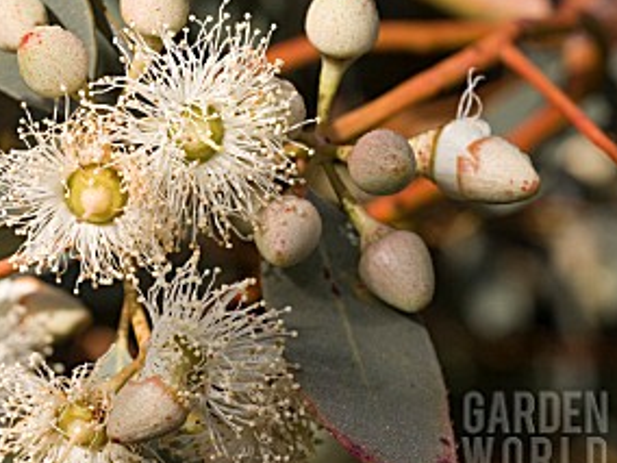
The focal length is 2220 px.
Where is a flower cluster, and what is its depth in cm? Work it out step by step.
Location: (150, 155)
Endpoints: (14, 257), (279, 79)
Apparent size = sqrt((279 - 14)**2 + (257 - 79)**2) = 319 px
True size ~ 3.5 cm
Depth = focal length * true size / apparent size = 2220 * 3.5 / 319 = 24.4 cm
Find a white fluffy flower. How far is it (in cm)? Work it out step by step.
Location: (207, 122)
Endpoints: (181, 33), (237, 233)
Apparent size = sqrt((237 - 181)**2 + (233 - 33)**2) = 208 px
True size ~ 2.3 cm
Depth = focal length * true size / apparent size = 2220 * 2.3 / 208 = 24.5 cm
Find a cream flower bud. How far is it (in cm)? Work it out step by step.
Location: (474, 164)
Endpoints: (411, 140), (537, 188)
Apparent size = sqrt((537 - 411)**2 + (188 - 140)**2) = 135 px
True size ~ 1.5 cm
Depth = focal length * true size / apparent size = 2220 * 1.5 / 135 = 24.7 cm
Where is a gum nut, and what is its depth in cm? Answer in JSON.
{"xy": [342, 20], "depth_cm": 24.6}
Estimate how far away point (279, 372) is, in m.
0.244
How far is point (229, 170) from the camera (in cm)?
24.1
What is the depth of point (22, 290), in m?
0.274
